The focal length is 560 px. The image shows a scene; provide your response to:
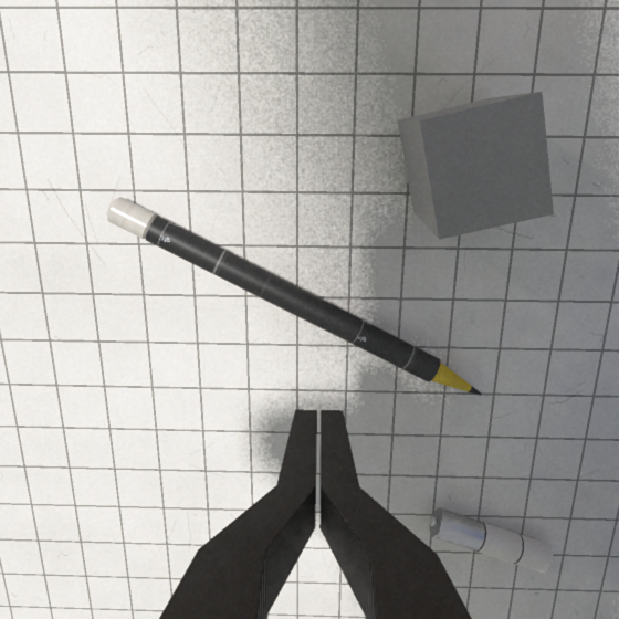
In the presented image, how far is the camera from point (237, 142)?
0.168 m

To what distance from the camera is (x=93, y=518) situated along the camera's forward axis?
0.702 ft

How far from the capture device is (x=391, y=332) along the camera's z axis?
18.6 centimetres

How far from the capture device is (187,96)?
16.4 cm

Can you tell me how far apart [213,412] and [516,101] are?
13.7 cm

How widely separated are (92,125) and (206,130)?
0.034m

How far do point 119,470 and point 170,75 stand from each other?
138 mm

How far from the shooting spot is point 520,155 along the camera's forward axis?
0.126m

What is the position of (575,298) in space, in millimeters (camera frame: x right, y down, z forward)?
(86, -3, 180)

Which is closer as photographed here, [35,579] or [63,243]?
[63,243]

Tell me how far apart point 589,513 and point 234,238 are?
16.3 centimetres

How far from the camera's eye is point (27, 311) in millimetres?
187

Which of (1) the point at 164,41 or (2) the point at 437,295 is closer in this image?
(1) the point at 164,41

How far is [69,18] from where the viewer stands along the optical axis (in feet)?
0.519

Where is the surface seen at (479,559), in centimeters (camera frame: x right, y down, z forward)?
(6.5, 9.6, 21.5)

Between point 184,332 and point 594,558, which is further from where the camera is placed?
point 594,558

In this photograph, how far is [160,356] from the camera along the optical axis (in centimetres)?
19.1
